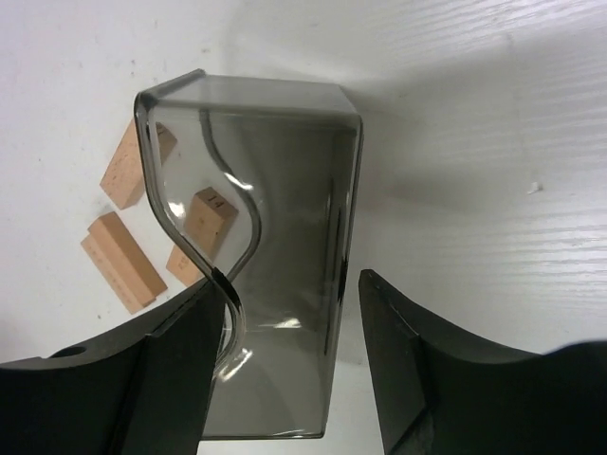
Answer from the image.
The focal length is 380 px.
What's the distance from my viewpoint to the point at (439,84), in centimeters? 15.0 centimeters from the camera.
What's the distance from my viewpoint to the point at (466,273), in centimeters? 17.8 centimeters from the camera.
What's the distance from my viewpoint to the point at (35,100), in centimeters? 28.0 centimeters from the camera.
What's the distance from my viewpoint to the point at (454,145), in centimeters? 15.7 centimeters from the camera.
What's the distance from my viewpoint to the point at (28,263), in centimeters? 41.0 centimeters from the camera.
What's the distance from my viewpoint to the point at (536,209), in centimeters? 15.2 centimeters from the camera.
